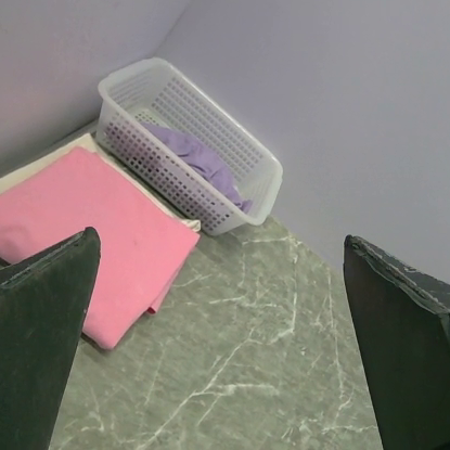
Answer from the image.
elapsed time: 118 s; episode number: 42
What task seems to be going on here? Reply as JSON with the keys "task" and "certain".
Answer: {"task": "handling or tidying cloth items", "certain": false}
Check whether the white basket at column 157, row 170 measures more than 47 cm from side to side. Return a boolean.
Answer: False
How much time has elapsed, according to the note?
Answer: The elapsed time is 118 s.
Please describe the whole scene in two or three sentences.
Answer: A white plastic basket with holes in its sides sits against pale walls, with a crumpled purple cloth inside it. Beside it, a folded pink cloth lies on a green, marble-patterned surface. Two dark gripper fingers reach in from the left and right edges.
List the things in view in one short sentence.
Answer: In view are a basket, a purple cloth, a folded pink cloth, a marbled surface, plain walls and two gripper fingers.
